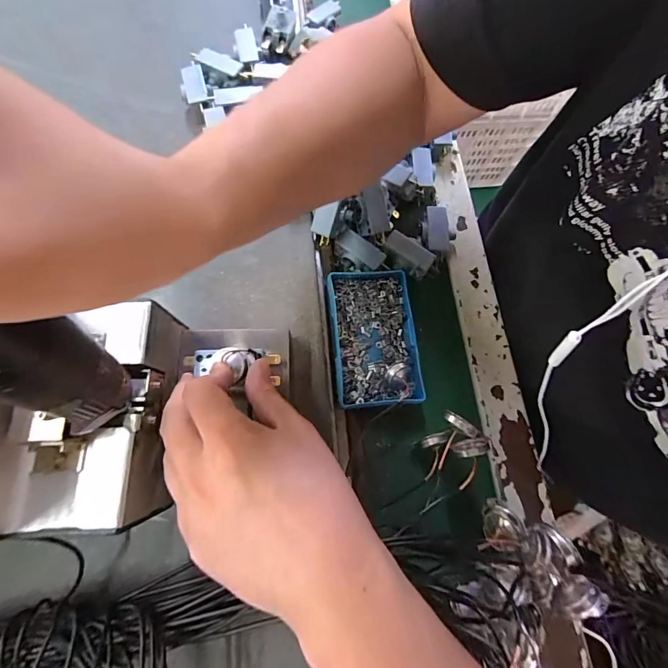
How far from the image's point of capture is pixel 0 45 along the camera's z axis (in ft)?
1.189

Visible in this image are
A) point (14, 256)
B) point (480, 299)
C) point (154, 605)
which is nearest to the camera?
point (14, 256)

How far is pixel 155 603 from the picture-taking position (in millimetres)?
241

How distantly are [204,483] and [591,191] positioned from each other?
26.8cm

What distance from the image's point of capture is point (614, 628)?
2.023 ft

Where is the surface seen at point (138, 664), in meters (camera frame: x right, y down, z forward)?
(-0.107, 0.177, 0.226)

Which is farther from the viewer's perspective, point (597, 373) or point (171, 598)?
point (597, 373)

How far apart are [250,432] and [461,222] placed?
0.299 m

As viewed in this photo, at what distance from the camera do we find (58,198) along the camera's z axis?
0.079 metres

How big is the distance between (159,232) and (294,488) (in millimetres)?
135

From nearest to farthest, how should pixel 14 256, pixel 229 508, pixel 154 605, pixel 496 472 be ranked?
pixel 14 256 < pixel 229 508 < pixel 154 605 < pixel 496 472

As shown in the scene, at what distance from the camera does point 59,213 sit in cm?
7.9

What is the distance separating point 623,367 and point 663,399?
0.123ft

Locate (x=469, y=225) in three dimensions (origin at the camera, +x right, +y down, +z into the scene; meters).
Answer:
(0.136, -0.111, 0.378)

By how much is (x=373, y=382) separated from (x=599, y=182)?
8.18 inches

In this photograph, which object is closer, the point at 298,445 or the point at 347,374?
the point at 298,445

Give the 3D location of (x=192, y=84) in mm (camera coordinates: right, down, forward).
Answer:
(-135, -238, 336)

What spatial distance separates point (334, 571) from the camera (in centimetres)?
17.9

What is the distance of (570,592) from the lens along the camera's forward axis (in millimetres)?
244

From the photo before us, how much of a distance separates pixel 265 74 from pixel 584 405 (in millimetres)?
390

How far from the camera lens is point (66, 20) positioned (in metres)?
0.373

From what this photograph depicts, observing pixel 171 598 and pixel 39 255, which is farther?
pixel 171 598

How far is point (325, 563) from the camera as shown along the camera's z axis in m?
0.180
